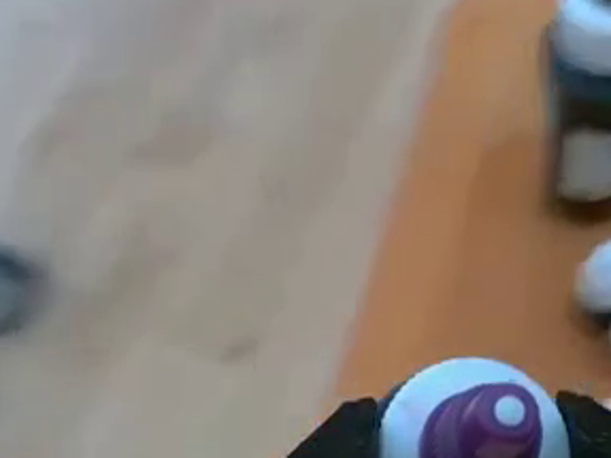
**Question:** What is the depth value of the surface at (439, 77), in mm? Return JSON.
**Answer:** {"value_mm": 275}

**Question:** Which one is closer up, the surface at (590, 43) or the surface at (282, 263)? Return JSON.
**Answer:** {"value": "surface at (590, 43)"}

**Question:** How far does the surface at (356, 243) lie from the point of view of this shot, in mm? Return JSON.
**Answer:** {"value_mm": 255}

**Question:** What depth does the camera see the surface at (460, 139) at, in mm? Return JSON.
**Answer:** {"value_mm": 261}

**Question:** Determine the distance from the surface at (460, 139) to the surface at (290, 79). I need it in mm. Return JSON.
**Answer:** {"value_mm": 78}

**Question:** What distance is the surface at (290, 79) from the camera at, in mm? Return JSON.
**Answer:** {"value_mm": 296}

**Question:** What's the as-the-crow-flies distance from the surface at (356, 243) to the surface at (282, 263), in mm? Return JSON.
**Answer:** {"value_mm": 29}

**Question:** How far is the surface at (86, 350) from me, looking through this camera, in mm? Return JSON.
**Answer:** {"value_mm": 269}

